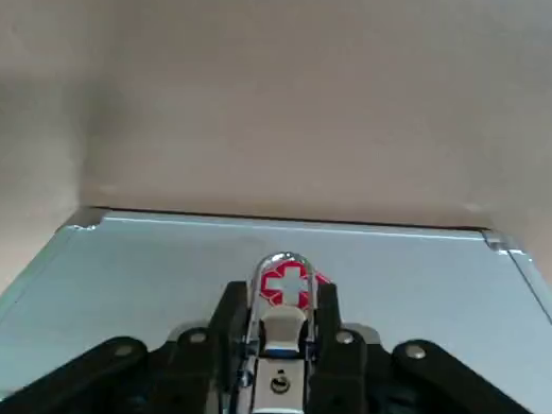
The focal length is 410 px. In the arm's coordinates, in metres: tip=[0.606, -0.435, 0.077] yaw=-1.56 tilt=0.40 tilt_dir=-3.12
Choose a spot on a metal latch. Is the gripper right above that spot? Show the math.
Metal latch: at (279, 334)
Where the gripper would land: (283, 304)
Offset right in the picture ≈ -0.001 m
Offset up in the picture ≈ -0.002 m
Picture right, in the arm's axes = (cos(yaw), sin(yaw)) = (cos(-1.56), sin(-1.56)) = (0.011, -1.000)
Picture up, in the arm's axes = (-sin(yaw), cos(yaw)) = (1.000, 0.011)
Move = offset right × picture right + offset up × picture up = -0.001 × (0.011, -1.000) + (-0.002) × (1.000, 0.011) = (-0.002, 0.001) m
Goal = tip + move = (0.606, -0.435) + (-0.002, 0.001) = (0.604, -0.434) m
Length of the move = √((-0.002)² + 0.001²) = 0.002 m
Lined up (within 0.02 m)? 0.002 < 0.02, so yes
